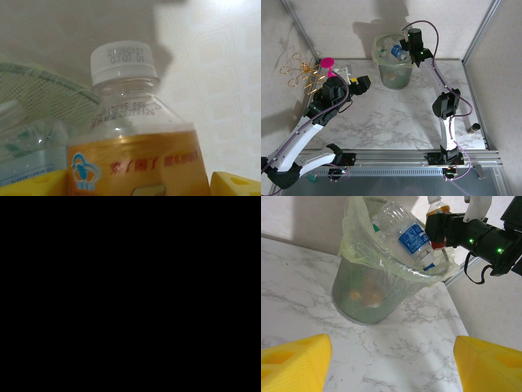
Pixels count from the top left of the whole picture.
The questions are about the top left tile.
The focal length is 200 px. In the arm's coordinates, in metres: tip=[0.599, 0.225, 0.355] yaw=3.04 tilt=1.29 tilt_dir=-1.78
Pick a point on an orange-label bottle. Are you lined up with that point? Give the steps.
Orange-label bottle: at (135, 132)
Spot straight below the gripper: (141, 181)
Error right in the image ≈ -0.012 m
Error up in the image ≈ 0.004 m
Image right, in the arm's axes = (cos(yaw), sin(yaw)) = (cos(3.04), sin(3.04)) = (-0.995, 0.101)
Image up, in the arm's axes = (-sin(yaw), cos(yaw)) = (-0.101, -0.995)
Move = error right × image right + error up × image up = -0.012 × (-0.995, 0.101) + 0.004 × (-0.101, -0.995) = (0.012, -0.005) m
Goal = tip + move = (0.599, 0.225) + (0.012, -0.005) = (0.611, 0.220) m
Length of the move = √(0.012² + (-0.005)²) = 0.013 m
Lined up (within 0.02 m)? 0.013 < 0.02, so yes
